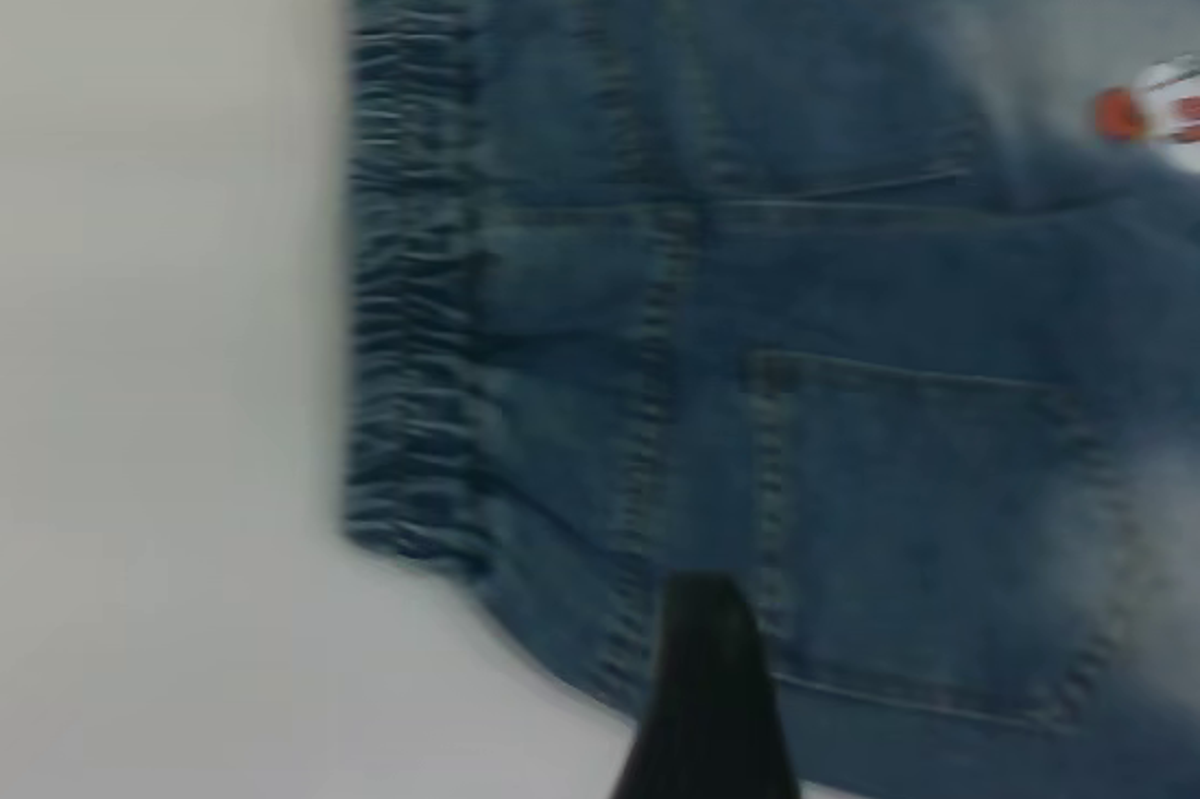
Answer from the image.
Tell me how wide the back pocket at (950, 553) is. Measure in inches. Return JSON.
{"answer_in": 5.3}

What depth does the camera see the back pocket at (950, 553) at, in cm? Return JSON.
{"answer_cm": 45.7}

